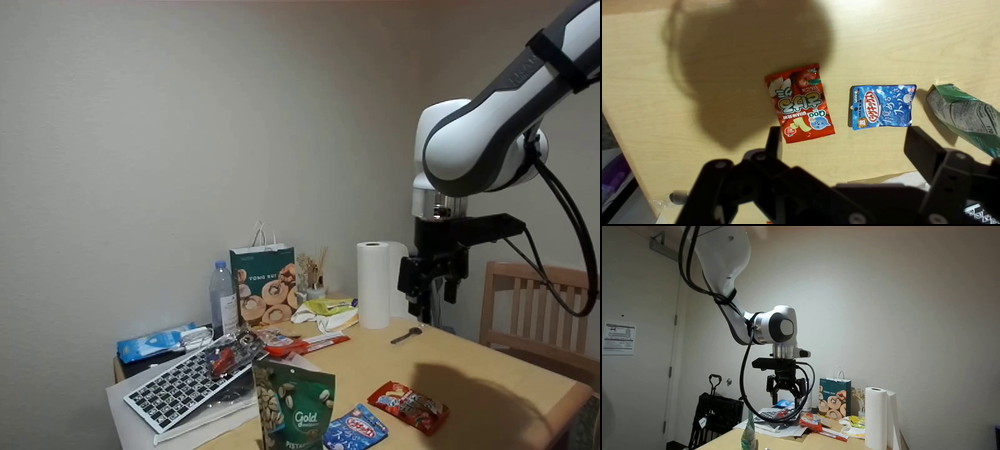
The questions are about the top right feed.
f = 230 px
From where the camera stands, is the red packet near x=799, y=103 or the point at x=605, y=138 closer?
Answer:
the red packet near x=799, y=103
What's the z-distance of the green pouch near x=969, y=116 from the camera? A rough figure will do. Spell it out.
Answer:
thirteen inches
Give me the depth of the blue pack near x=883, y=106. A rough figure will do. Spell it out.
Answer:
seventeen inches
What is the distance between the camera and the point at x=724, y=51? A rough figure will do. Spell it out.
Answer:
sixteen inches
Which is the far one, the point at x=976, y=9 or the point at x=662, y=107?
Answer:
the point at x=662, y=107
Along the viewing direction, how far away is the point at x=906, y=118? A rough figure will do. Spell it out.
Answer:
eighteen inches
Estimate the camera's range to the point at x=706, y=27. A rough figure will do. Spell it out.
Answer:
fifteen inches
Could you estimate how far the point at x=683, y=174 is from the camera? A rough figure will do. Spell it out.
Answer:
twenty inches
